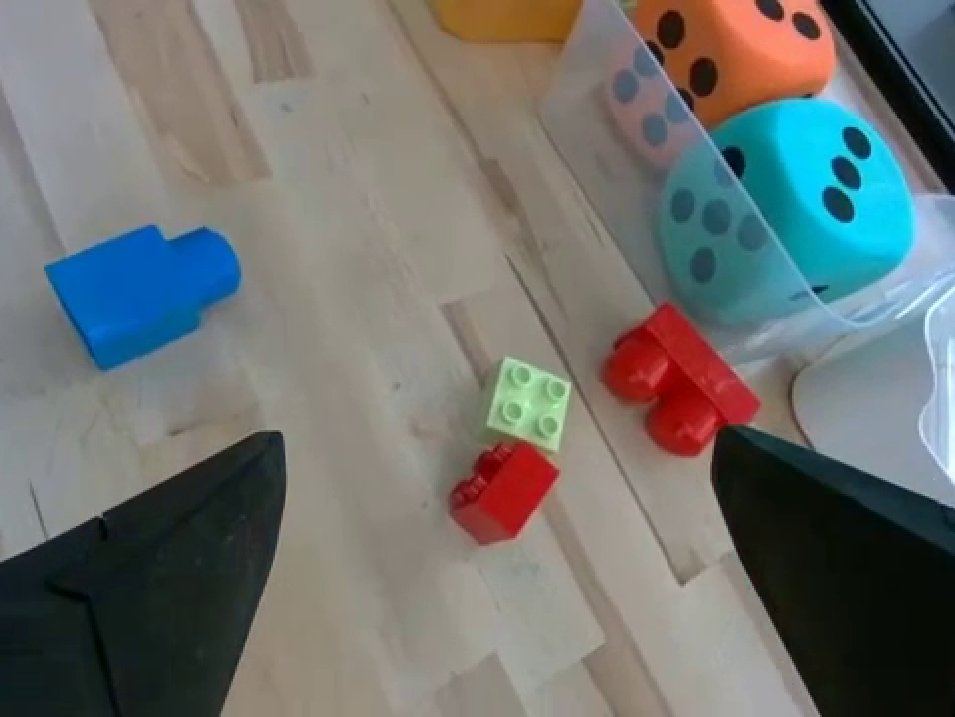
After a 90-degree counterclockwise rotation of the image, is the small red block located at 502,488 positioned below or above the blue block located at 142,291?
above

Which way, left or right, should you tell someone standing in front of the camera and facing it to turn so the blue block located at 142,291 is straight ahead?
right

Once the picture is given a quarter turn to the left, is the larger red block located at 677,379 positioned lower or higher than the light green block located at 532,401?
higher

To stop the larger red block located at 677,379 from being pushed sideways into the small red block located at 502,488, which side of the larger red block located at 677,379 should a stopper go on, left or right, as the camera sees it?
left

